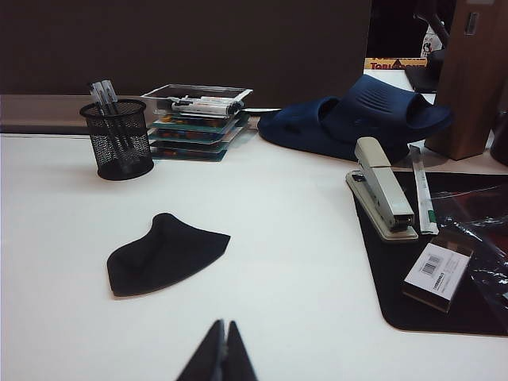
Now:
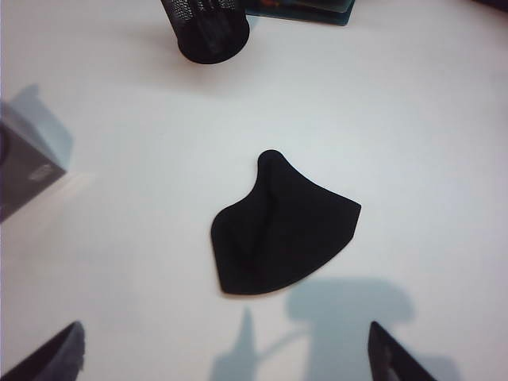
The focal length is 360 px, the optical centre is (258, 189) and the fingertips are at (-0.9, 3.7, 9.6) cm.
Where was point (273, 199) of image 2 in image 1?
[164, 236]
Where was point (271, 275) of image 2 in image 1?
[155, 278]
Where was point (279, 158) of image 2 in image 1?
[170, 216]
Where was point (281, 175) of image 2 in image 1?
[170, 225]
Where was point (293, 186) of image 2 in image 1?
[180, 229]
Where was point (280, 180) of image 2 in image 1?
[170, 227]
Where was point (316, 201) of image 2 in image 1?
[197, 236]
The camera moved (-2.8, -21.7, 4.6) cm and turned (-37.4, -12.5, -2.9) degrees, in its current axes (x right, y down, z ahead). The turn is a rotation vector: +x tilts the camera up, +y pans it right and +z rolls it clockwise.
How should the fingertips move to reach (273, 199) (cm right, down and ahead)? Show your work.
Same point in image 1: (164, 236)
Lens distortion: small
With the camera's turn undone = (164, 236) rotated by (37.4, 12.5, 2.9) degrees = (244, -20)
Disparity in y = -20 - 199 = -219 px
Pixels from centre = -20 - 189 = -209 px
Depth = (focal length * move down - pixels from centre * move ahead) / disparity = (360 * (-21.7) - (-209) * 4.6) / (-219) = (-7812 - (-961.4)) / (-219) = -6850.6 / (-219) = 31.3 cm
Right of the camera = (x - centre x) * depth / focal length = (273 - 258) * 31.3 / 360 = 1.3 cm
Down from the camera = (y - centre y) * depth / focal length = (199 - 189) * 31.3 / 360 = 0.9 cm
Offset = (right, down, depth) - fingertips = (1.3, 0.9, 31.3) - (-0.9, 3.7, 9.6) = (2.2, -2.8, 21.7) cm
Is that point where the fingertips would close? no
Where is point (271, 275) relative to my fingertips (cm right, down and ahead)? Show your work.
Same point in image 1: (155, 278)
Lens distortion: small
With the camera's turn undone = (155, 278) rotated by (37.4, 12.5, 2.9) degrees = (237, 29)
Disparity in y = 29 - 275 = -246 px
Pixels from centre = 29 - 189 = -160 px
Depth = (focal length * move down - pixels from centre * move ahead) / disparity = (360 * (-21.7) - (-160) * 4.6) / (-246) = (-7812 - (-736)) / (-246) = -7076 / (-246) = 28.8 cm
Right of the camera = (x - centre x) * depth / focal length = (271 - 258) * 28.8 / 360 = 1.0 cm
Down from the camera = (y - centre y) * depth / focal length = (275 - 189) * 28.8 / 360 = 6.9 cm
Offset = (right, down, depth) - fingertips = (1.0, 6.9, 28.8) - (-0.9, 3.7, 9.6) = (1.9, 3.2, 19.2) cm
Is that point where the fingertips would close? no
